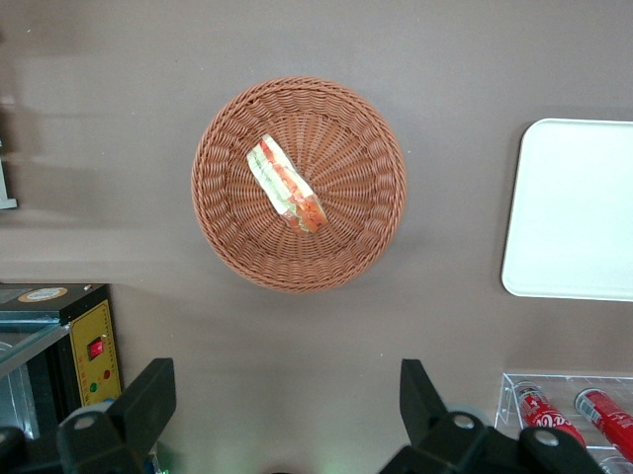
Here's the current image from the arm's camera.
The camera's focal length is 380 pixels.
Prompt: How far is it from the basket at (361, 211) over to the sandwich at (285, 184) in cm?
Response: ~14.8 cm

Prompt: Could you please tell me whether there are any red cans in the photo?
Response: Yes, there are.

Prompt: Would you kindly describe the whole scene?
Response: A woven brown basket holding a wrapped sandwich sits on a grey surface, with a white tray to its right. A black machine with a yellow panel is at the lower left, and a clear container with red cans is at the lower right. Dark gripper fingers reach in from the bottom edge.

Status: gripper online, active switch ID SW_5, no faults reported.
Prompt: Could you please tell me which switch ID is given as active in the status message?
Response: SW_5

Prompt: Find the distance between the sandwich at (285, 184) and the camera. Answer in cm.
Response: ~46.7 cm

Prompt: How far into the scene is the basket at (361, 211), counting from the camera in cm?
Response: ~57.0 cm

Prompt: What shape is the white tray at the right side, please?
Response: It looks rectangular with rounded corners.

